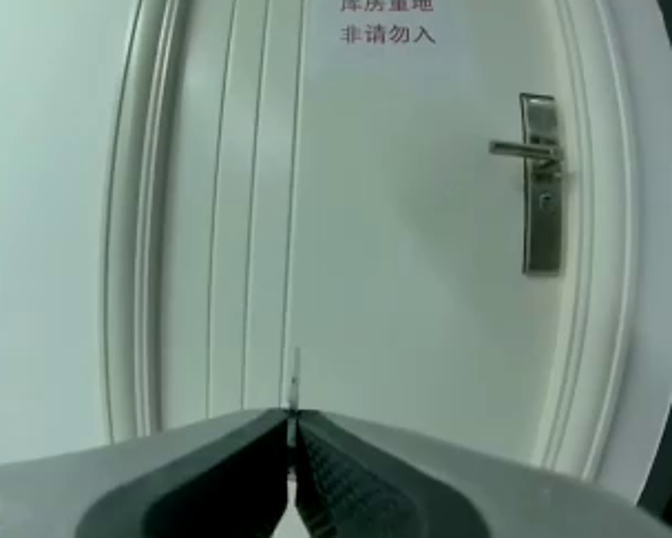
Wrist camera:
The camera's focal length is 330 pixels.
white door pixel = (x=403, y=253)
